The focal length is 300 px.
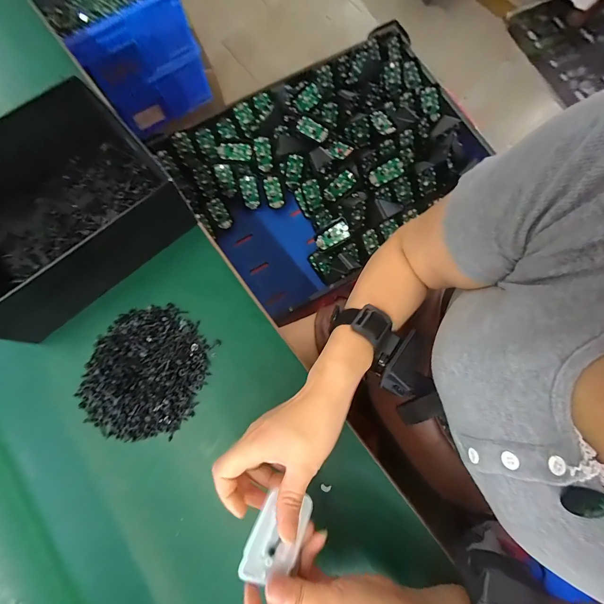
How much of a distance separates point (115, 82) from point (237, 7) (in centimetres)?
114.9

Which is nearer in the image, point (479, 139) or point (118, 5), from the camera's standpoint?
point (479, 139)

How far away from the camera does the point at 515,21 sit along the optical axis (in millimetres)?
1156

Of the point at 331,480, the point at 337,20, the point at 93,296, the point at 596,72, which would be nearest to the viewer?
the point at 331,480

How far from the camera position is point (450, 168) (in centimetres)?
56.7

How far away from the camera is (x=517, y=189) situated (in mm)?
179

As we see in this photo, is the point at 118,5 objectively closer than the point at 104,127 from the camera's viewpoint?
No

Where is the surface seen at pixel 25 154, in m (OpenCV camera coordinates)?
(-0.323, -0.172, 0.351)

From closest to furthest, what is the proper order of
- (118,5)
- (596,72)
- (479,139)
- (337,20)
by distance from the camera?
(479,139), (118,5), (596,72), (337,20)

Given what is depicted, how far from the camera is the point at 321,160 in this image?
0.57 meters

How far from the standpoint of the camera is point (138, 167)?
379mm

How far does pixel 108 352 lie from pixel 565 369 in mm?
388

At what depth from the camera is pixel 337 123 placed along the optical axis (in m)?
0.61

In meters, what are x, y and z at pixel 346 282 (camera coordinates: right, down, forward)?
(0.078, -0.034, 0.524)

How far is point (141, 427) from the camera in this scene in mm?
311

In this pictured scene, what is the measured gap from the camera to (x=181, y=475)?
38.4 cm

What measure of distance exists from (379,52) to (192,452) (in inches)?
31.47

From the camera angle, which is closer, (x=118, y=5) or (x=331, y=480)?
(x=331, y=480)

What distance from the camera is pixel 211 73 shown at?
2.865 feet

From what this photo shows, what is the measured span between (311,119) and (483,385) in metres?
0.57

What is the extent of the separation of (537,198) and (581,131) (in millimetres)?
33

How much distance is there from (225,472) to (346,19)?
1759 mm

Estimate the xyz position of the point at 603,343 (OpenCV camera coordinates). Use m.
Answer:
(0.151, 0.021, 0.151)
